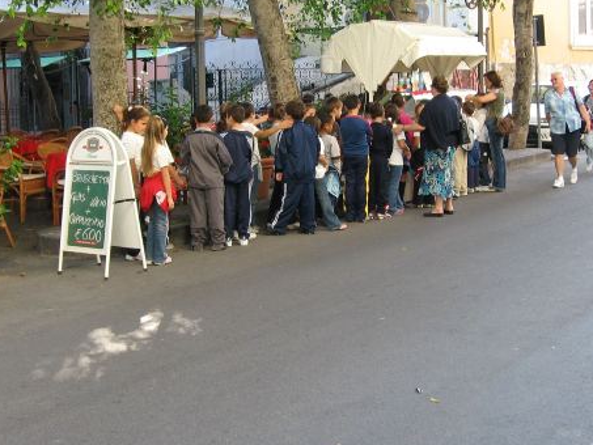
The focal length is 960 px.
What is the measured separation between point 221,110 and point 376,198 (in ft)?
8.32

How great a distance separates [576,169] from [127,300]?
425 inches

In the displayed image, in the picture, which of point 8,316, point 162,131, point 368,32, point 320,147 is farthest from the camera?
point 368,32

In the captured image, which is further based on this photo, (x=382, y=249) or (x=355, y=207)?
(x=355, y=207)

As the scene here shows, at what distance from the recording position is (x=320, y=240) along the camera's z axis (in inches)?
437

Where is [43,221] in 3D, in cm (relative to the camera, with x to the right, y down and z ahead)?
(-320, -1, 1215)

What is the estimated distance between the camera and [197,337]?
6.82 metres

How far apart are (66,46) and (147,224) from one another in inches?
351

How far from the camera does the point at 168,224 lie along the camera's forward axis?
32.8ft

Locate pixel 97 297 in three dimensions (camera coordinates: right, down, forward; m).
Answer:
(-1.72, 0.65, 8.30)

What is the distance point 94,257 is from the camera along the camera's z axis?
10.0 metres

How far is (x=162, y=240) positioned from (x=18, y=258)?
1.64 m

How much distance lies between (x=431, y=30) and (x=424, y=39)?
776 millimetres

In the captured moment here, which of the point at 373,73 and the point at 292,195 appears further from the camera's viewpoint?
the point at 373,73

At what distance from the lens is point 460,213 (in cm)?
1284

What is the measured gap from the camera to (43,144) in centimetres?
1233

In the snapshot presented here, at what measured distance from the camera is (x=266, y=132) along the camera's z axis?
11.5m

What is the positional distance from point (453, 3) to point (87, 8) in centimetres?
1552

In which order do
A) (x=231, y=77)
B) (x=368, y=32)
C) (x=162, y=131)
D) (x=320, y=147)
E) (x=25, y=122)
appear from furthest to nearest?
(x=25, y=122)
(x=231, y=77)
(x=368, y=32)
(x=320, y=147)
(x=162, y=131)

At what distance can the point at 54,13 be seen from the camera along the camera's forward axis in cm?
1263

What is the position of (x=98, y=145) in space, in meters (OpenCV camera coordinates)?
(-1.89, -0.73, 9.15)

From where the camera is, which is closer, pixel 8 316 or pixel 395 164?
pixel 8 316

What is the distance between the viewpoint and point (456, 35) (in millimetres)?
14877
